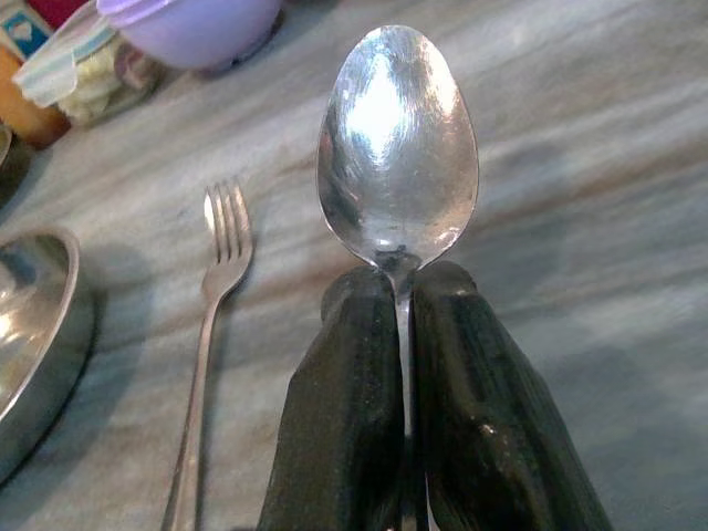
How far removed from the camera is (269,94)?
29.5 centimetres

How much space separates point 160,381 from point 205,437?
0.128ft

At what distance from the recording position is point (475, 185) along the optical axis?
0.382ft

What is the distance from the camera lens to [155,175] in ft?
0.974

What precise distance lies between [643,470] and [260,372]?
0.381ft

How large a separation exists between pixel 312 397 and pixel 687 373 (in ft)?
0.321

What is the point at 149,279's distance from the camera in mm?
224

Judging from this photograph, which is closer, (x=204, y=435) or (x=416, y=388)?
(x=416, y=388)

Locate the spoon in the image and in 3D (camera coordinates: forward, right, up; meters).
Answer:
(397, 144), at (0.113, 0.011, 0.029)

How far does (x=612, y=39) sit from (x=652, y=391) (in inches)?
6.01

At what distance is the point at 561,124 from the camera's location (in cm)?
17.2

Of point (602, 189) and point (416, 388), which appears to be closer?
point (416, 388)

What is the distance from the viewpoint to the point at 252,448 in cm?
14.4

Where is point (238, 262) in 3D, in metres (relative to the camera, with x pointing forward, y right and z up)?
(0.197, -0.051, -0.001)

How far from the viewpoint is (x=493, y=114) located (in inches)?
7.54

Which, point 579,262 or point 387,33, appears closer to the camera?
point 387,33

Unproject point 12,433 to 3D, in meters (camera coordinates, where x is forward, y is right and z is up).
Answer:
(0.162, -0.124, -0.063)

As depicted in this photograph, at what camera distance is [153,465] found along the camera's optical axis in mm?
156
